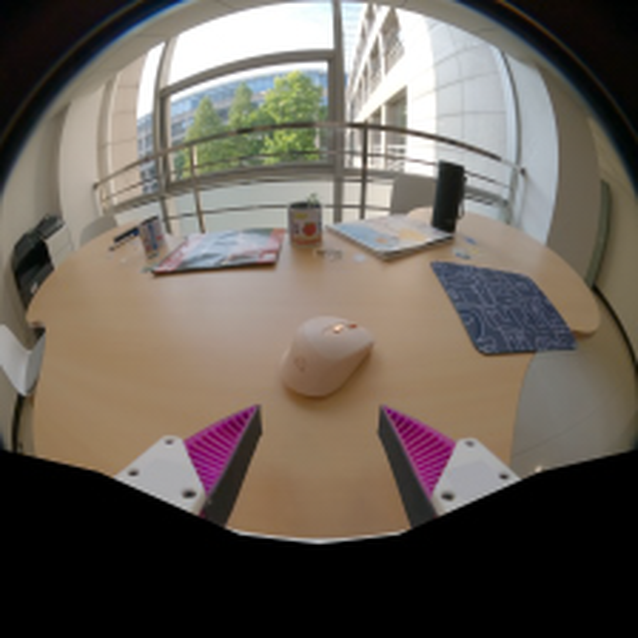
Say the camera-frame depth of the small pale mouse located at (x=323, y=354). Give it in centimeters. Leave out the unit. 23.8
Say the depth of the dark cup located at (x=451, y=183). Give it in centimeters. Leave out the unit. 54.3
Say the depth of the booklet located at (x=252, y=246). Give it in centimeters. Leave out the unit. 50.5
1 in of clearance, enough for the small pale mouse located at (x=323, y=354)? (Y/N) N.
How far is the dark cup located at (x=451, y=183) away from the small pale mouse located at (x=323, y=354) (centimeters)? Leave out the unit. 62.4
